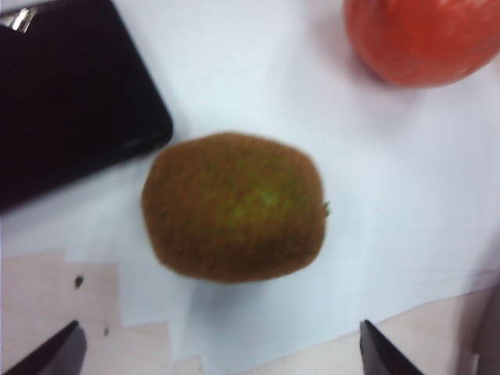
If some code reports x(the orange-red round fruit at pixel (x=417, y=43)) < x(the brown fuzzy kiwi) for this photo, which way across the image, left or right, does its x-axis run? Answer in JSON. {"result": "left"}
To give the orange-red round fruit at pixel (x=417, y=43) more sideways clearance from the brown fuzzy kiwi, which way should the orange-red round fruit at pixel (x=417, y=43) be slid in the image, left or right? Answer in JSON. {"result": "right"}
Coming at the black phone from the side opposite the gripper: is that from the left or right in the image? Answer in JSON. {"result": "left"}
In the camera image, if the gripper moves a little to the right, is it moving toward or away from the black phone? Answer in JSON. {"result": "away from"}
